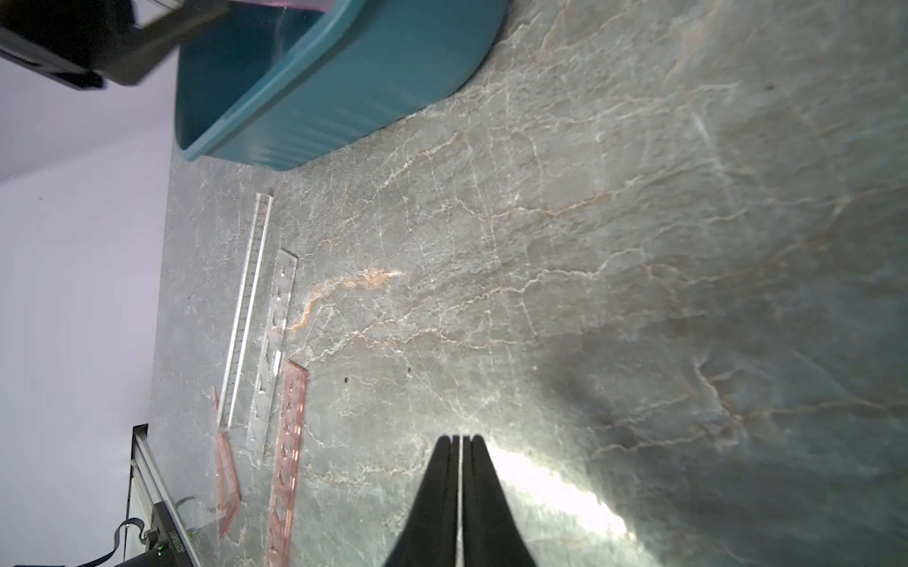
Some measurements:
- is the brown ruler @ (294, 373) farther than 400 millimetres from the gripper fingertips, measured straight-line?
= no
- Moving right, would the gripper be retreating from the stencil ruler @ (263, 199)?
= yes
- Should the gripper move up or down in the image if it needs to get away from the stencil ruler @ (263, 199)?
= down
